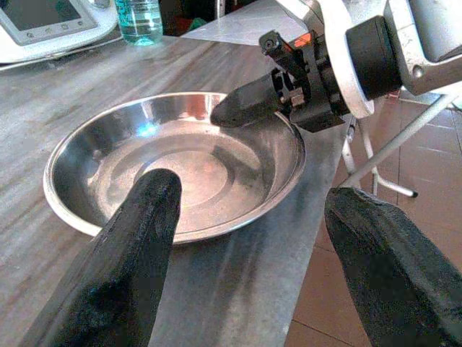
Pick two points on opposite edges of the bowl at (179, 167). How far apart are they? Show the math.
Actual size ≈ 16.1 cm
Opposite edges: (44, 191), (304, 145)
Apparent size = √((304 - 44)² + (191 - 145)²) = 264 px
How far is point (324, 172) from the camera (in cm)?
20.9
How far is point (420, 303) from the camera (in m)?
0.058
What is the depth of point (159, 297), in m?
0.082
